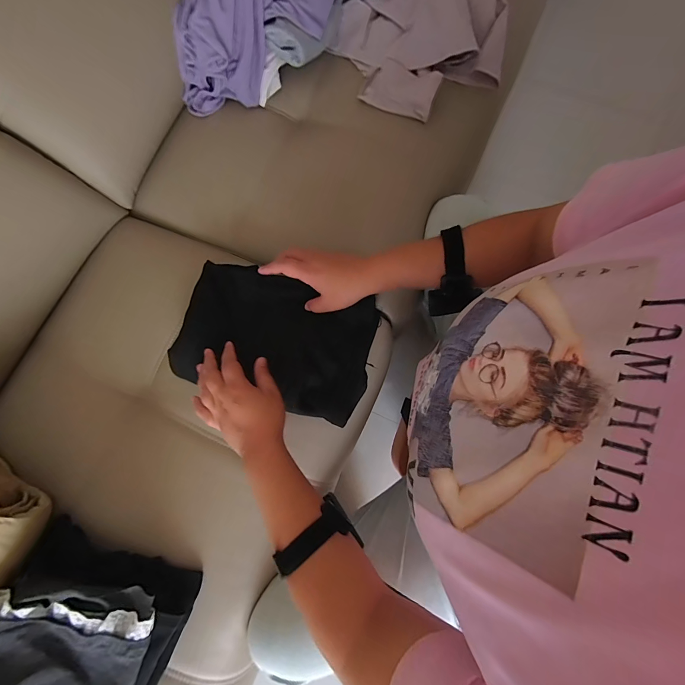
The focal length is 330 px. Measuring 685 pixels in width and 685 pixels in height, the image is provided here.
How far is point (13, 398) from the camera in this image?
0.53 meters

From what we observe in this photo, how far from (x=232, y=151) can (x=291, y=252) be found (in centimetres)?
30.5

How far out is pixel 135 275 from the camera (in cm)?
58.0

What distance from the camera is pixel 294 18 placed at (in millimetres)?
548

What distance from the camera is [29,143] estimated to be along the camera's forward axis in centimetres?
50.9

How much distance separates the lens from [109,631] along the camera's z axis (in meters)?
0.36

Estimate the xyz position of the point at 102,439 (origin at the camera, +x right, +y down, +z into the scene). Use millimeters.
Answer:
(-343, 139, 478)

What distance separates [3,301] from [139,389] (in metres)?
0.26

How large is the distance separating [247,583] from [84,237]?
610 mm

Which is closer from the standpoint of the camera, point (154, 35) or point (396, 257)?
point (396, 257)

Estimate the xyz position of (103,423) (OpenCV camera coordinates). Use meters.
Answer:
(-0.351, 0.119, 0.491)

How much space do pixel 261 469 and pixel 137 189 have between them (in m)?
0.57

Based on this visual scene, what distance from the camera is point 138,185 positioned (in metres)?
0.61

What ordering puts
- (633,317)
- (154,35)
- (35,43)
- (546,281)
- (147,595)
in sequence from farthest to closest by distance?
(154,35), (35,43), (147,595), (546,281), (633,317)

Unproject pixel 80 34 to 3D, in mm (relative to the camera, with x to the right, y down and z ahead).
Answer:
(-411, -484, 525)

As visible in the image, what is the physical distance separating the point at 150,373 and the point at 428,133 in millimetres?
613

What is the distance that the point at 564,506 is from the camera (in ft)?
0.55

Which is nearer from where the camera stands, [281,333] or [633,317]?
[633,317]

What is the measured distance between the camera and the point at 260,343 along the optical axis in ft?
1.54

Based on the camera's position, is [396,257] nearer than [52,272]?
Yes

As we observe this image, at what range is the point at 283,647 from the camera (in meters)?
0.43

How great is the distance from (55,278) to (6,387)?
193 millimetres

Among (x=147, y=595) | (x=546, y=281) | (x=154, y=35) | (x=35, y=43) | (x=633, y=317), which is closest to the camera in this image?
(x=633, y=317)
